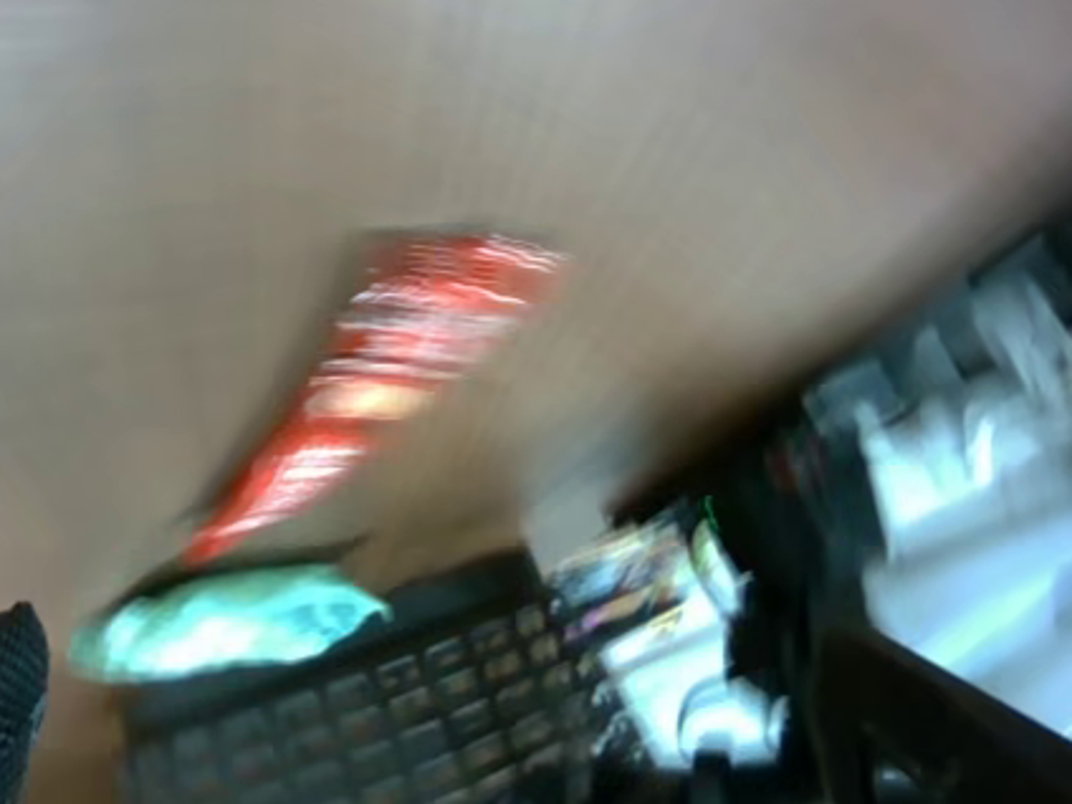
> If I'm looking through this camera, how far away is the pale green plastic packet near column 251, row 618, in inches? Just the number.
12.9
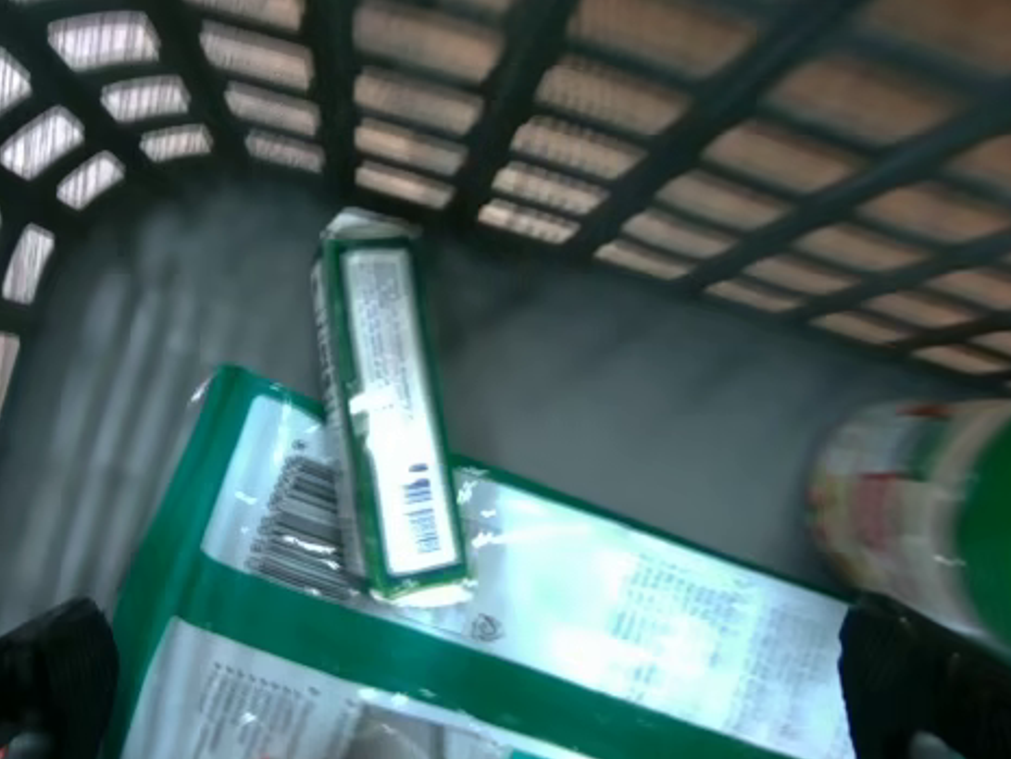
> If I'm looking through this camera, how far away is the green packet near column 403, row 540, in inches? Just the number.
6.9
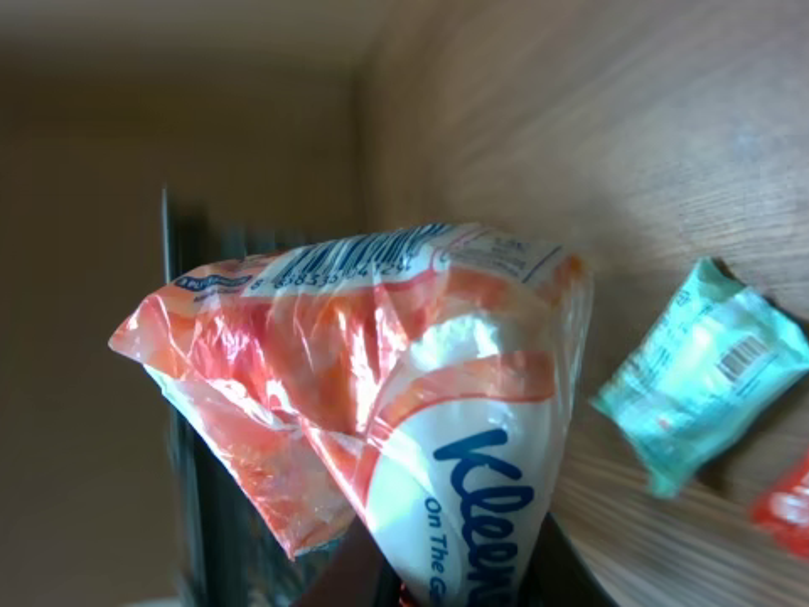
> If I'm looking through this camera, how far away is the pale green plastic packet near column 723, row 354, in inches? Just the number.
10.8
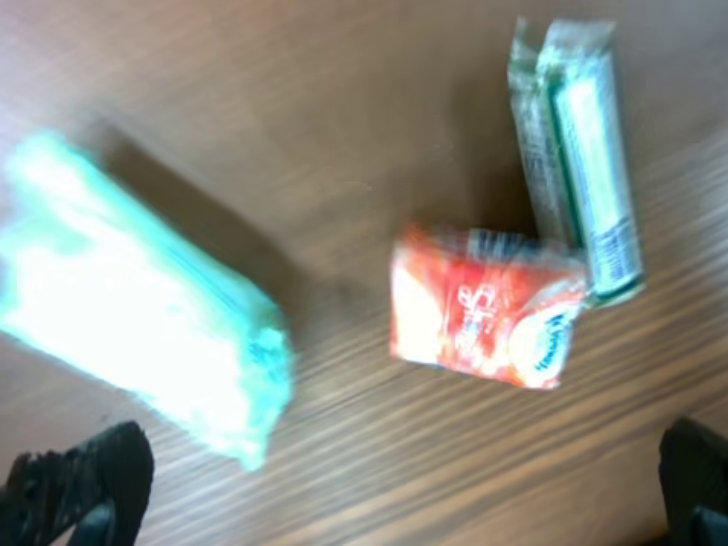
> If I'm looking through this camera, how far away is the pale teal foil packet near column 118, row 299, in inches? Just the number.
6.4
